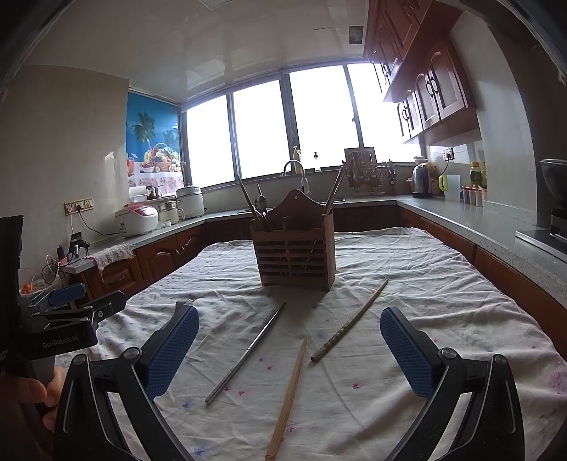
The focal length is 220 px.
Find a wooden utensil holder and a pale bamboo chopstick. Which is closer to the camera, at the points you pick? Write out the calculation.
Wooden utensil holder: pixel (294, 255), depth ≈ 39.6 cm
Pale bamboo chopstick: pixel (335, 338), depth ≈ 25.3 cm
Comparison: 25.3 < 39.6
Closer to the camera: pale bamboo chopstick
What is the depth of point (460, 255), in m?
0.412
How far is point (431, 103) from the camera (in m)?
0.884
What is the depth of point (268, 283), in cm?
43.9
